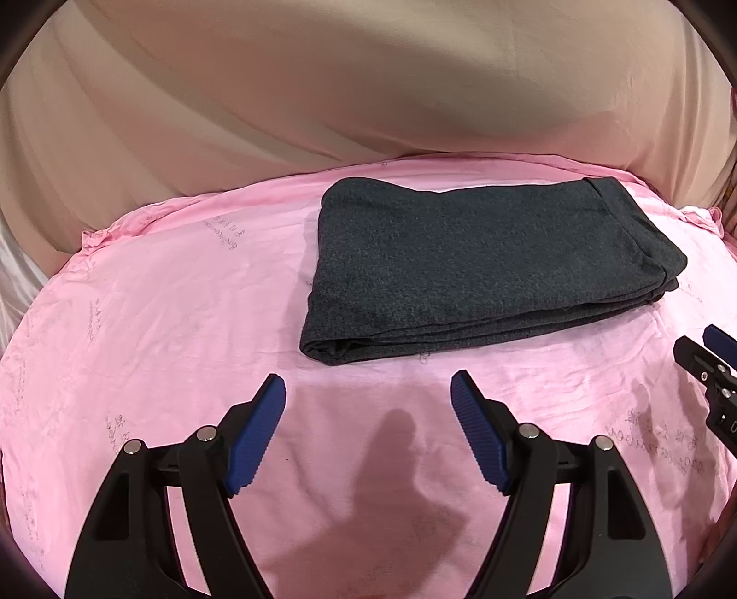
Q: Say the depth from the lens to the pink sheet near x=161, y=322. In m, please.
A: 0.205 meters
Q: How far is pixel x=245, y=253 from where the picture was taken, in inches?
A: 10.4 inches
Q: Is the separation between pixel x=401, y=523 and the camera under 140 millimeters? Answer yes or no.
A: Yes
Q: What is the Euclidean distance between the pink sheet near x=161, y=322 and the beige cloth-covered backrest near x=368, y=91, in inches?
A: 11.1 inches
